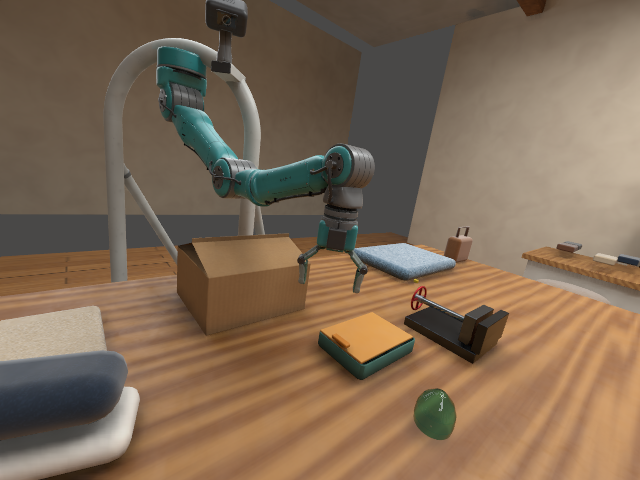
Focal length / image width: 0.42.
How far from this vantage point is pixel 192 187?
497.0 centimetres

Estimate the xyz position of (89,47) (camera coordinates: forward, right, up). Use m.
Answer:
(3.691, -3.002, 2.507)

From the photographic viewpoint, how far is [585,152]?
3.43 meters

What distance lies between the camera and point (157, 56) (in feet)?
3.02

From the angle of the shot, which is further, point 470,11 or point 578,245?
point 470,11

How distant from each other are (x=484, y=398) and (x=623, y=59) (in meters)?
4.65

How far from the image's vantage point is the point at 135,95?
4.12 m

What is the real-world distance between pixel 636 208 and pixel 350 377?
436.8 centimetres

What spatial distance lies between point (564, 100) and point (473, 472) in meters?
4.73

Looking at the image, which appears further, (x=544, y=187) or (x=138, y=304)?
(x=544, y=187)

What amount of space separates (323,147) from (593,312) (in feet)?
19.95

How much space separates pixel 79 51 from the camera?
3644 millimetres

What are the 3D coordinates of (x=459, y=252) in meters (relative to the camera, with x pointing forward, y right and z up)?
(1.400, 0.689, -0.062)

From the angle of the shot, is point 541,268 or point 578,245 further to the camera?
point 578,245

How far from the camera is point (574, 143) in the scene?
3.50m

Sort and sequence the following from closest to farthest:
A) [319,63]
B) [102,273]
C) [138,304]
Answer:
1. [138,304]
2. [102,273]
3. [319,63]

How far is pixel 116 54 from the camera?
12.710 feet

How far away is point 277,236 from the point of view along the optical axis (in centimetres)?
76.7

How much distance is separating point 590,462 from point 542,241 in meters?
4.25

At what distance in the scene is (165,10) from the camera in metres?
4.08

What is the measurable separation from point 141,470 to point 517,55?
17.672 ft

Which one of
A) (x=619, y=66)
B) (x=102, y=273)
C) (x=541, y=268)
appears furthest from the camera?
(x=619, y=66)

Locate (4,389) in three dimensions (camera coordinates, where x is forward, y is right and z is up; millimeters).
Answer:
(287, -319, -151)
